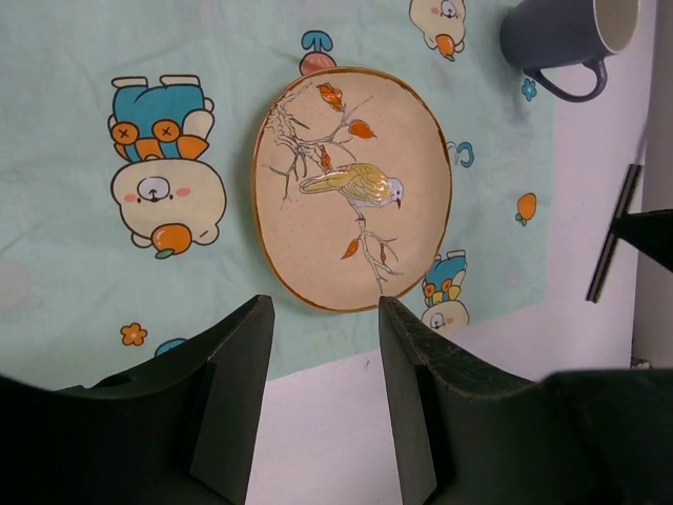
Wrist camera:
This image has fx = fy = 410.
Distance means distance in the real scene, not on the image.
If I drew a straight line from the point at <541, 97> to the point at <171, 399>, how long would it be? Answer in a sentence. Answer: A straight line from the point at <541, 97> to the point at <171, 399> would be 54.0 centimetres long.
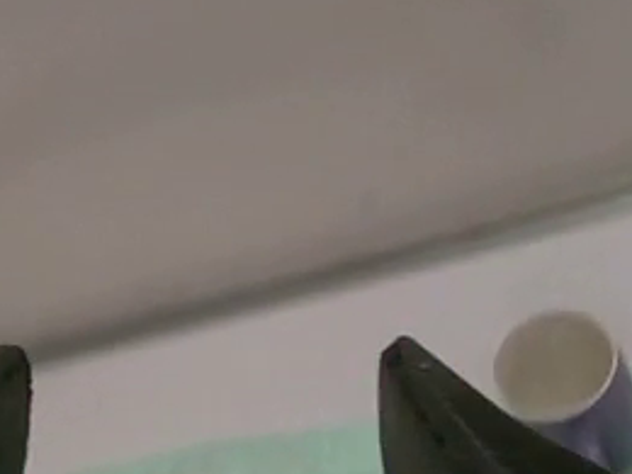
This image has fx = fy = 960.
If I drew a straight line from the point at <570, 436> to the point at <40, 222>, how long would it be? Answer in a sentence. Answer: A straight line from the point at <570, 436> to the point at <40, 222> would be 53.8 centimetres long.
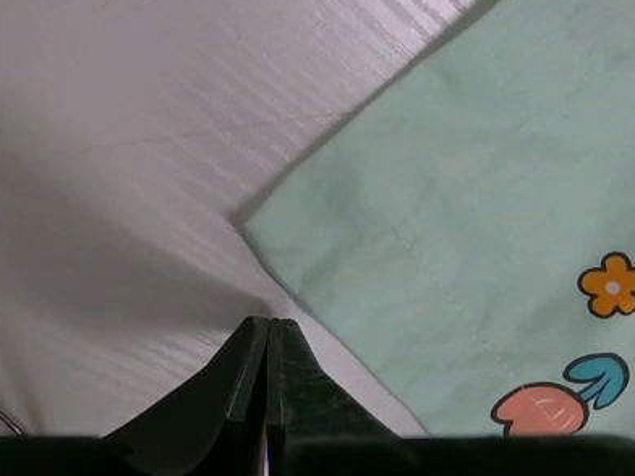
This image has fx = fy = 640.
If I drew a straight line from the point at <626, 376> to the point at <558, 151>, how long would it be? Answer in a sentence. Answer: A straight line from the point at <626, 376> to the point at <558, 151> would be 7.7 centimetres long.
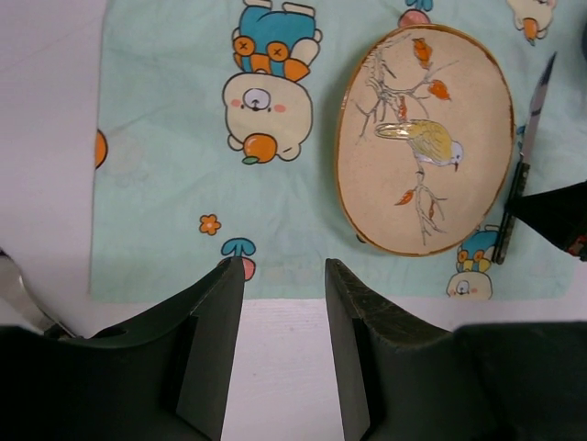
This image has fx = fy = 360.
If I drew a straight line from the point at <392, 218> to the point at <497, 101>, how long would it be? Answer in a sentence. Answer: A straight line from the point at <392, 218> to the point at <497, 101> would be 15.2 centimetres long.
